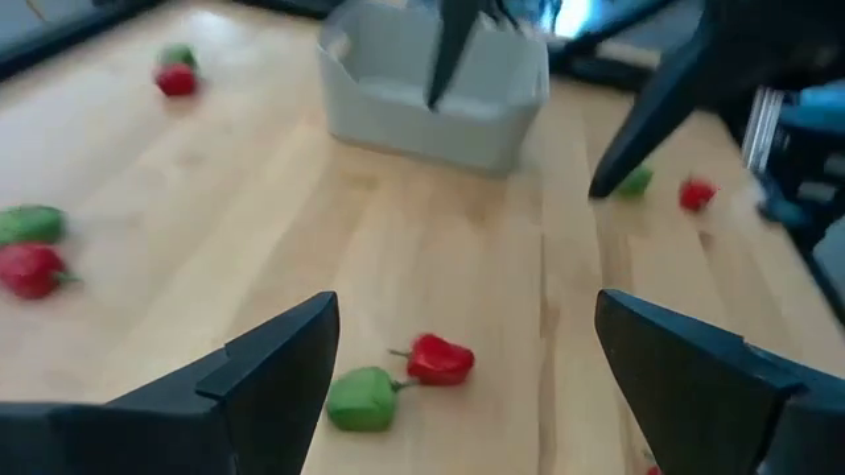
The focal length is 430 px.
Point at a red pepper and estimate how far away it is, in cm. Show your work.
Location: (441, 362)
Endpoints: (422, 382), (440, 338)
Span in the image = √((440 − 422)² + (382 − 338)²) = 48 px
True span ≈ 2.6 cm
Distance from the camera = focal length × true span ÷ span in the image = 430 × 2.6 ÷ 48 = 23.3 cm
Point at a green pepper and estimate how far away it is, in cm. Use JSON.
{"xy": [31, 222], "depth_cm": 25.6}
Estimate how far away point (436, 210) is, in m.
0.342
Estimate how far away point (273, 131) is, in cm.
38.3
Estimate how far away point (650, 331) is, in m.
0.085
